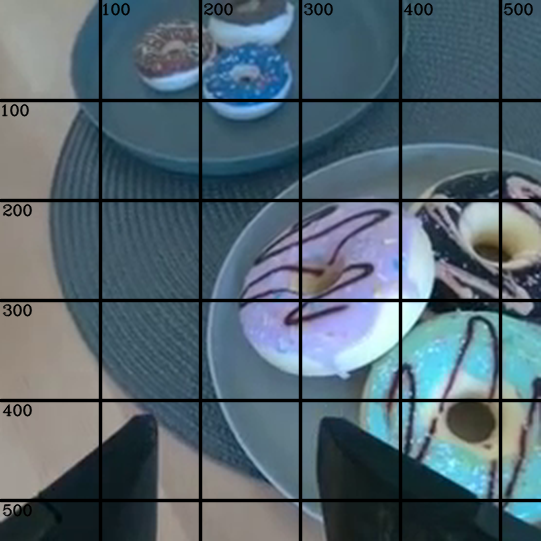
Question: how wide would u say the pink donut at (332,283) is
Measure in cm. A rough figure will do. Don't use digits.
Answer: Eight centimetres.

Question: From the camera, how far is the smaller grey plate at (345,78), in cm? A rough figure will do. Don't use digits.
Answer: Thirty-six centimetres.

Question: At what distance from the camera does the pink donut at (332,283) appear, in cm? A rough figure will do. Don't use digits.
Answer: Twenty-six centimetres.

